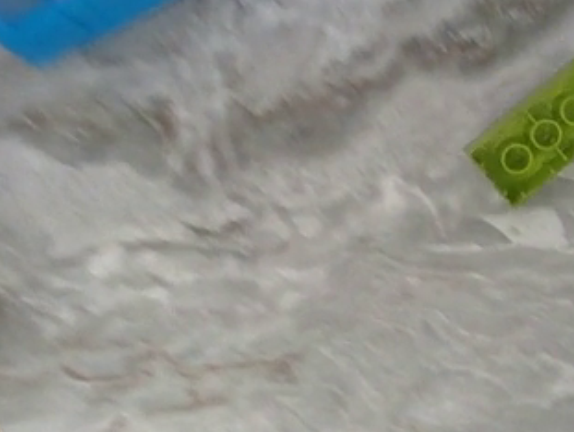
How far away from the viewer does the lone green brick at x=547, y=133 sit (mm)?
Close to 317 millimetres.

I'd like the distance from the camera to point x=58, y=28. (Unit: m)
Around 0.424 metres.

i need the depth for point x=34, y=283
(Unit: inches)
Approximately 17.3 inches.

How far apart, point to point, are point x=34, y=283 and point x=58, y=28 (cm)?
About 15.0 centimetres.

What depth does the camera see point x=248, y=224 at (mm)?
Close to 385 millimetres.

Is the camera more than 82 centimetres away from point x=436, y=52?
no

